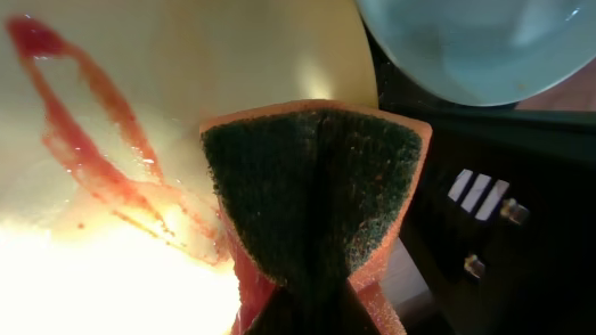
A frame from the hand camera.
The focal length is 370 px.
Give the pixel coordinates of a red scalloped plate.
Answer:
No red scalloped plate visible.
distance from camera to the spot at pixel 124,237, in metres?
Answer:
0.109
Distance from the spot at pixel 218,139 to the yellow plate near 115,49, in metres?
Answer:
0.037
